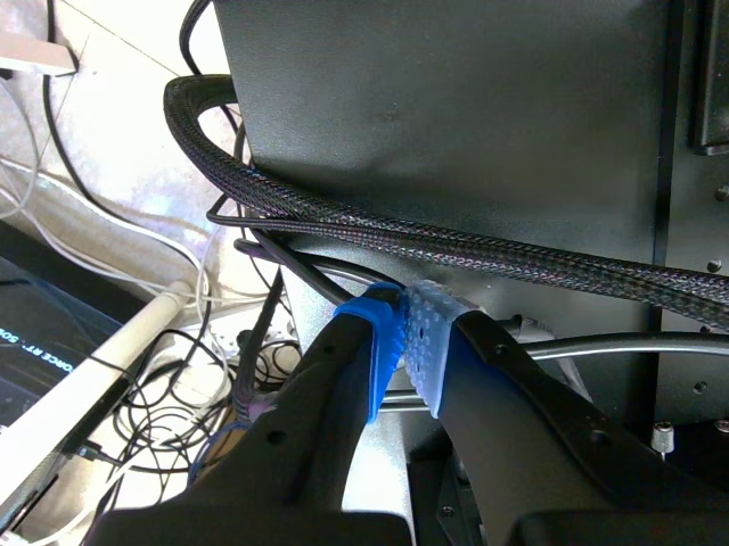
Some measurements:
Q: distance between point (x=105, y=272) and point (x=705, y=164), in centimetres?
Approx. 109 cm.
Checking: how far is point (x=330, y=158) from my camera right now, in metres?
Approx. 0.16 m.
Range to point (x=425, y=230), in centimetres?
Approx. 14 cm.
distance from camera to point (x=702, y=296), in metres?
Approx. 0.12 m.
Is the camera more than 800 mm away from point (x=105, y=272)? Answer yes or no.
Yes.
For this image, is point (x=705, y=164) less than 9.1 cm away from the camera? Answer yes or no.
No.
